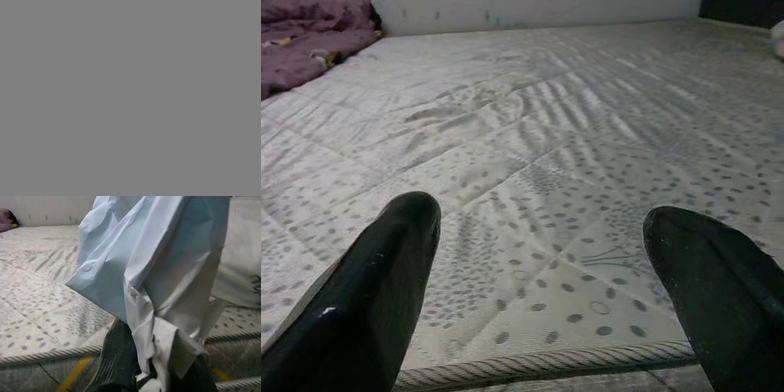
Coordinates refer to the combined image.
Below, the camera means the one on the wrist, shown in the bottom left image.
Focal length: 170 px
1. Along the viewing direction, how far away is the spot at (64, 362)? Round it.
~20 cm
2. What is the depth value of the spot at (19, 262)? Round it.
~53 cm
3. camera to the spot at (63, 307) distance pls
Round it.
~29 cm
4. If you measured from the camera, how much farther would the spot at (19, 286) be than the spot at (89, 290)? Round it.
~30 cm
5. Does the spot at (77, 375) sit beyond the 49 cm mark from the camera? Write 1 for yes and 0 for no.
0
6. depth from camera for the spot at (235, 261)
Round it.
~25 cm
